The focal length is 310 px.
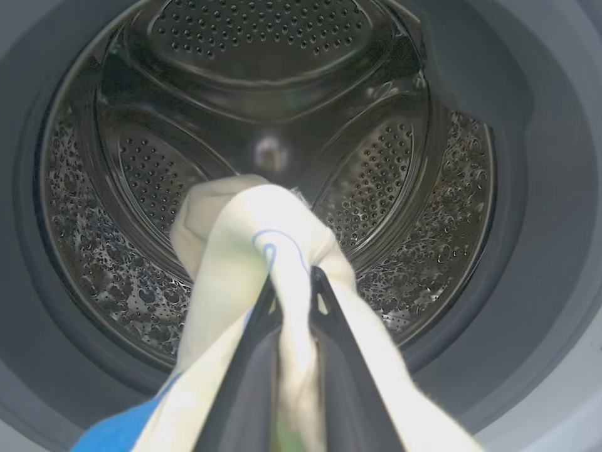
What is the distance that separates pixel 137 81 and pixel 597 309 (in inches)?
19.98

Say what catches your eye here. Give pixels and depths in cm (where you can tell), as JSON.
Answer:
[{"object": "steel drum", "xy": [266, 63], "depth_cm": 39.8}, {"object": "clothes", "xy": [247, 233]}]

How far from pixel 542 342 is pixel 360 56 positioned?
1.224ft

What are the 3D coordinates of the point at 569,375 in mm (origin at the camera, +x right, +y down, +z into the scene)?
(159, 89, 182)

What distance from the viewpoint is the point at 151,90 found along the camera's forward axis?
15.98 inches

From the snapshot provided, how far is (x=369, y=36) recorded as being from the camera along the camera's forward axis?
0.39m

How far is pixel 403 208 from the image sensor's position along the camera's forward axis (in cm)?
51.1

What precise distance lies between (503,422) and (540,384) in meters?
0.04

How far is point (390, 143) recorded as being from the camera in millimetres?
474

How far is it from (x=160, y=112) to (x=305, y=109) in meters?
0.20

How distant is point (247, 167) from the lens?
451mm

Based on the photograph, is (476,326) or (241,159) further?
(241,159)

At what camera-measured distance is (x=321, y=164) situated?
1.541 ft

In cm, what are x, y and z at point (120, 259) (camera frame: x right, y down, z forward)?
(-24.9, 4.6, 41.4)

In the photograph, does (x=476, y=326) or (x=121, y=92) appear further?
(x=121, y=92)

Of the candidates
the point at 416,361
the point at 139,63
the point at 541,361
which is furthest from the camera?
the point at 139,63

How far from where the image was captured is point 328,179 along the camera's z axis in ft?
1.60

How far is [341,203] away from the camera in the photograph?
51.4 centimetres
